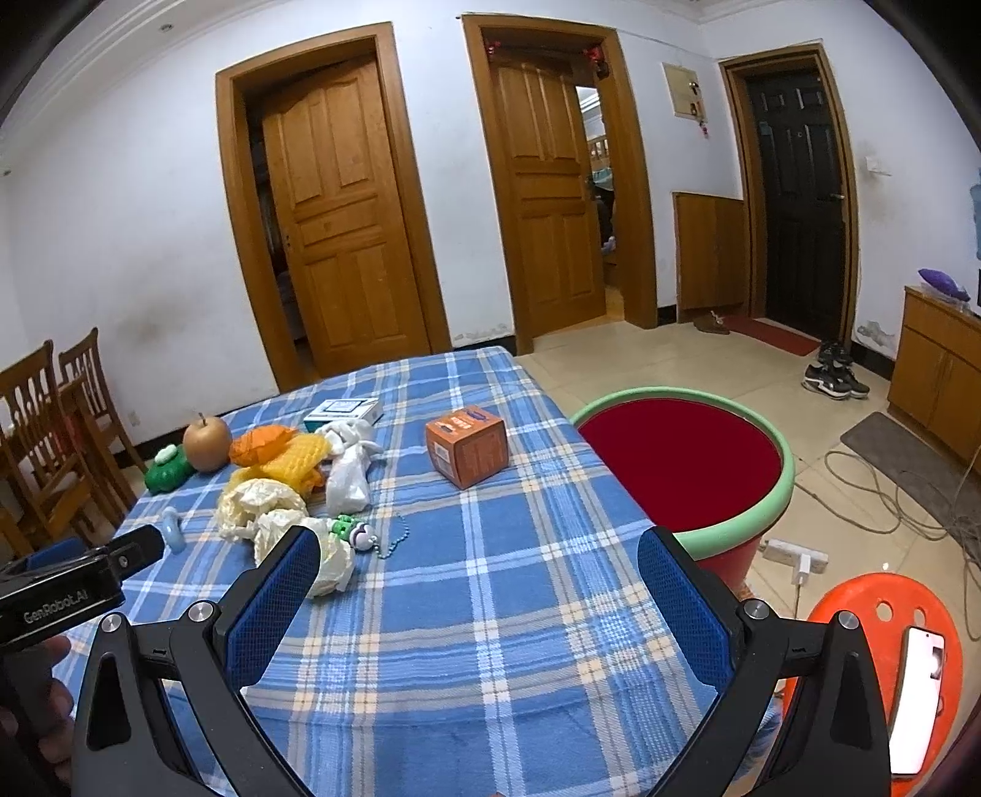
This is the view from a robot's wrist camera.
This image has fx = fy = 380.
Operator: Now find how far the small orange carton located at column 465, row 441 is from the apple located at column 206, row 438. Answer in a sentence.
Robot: Taking depth into account, the apple located at column 206, row 438 and the small orange carton located at column 465, row 441 are 32.2 centimetres apart.
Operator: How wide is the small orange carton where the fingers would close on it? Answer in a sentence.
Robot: The breadth of the small orange carton is about 6.3 centimetres.
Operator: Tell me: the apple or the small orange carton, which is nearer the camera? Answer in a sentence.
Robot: The nearer to the camera, of the apple and the small orange carton, is the small orange carton.
